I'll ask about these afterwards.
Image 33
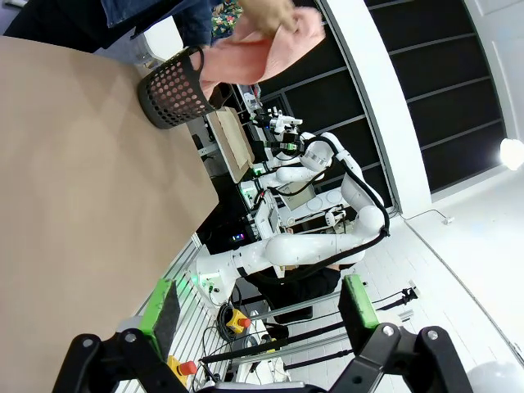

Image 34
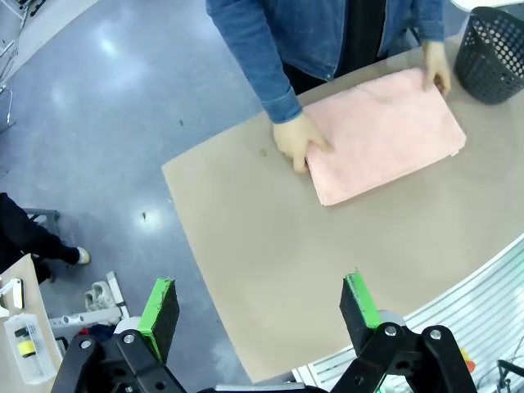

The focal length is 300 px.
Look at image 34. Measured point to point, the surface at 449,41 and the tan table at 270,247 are 0.8 m apart.
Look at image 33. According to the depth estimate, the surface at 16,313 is 0.3 m from the camera.
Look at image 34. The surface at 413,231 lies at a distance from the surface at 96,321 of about 1.4 m.
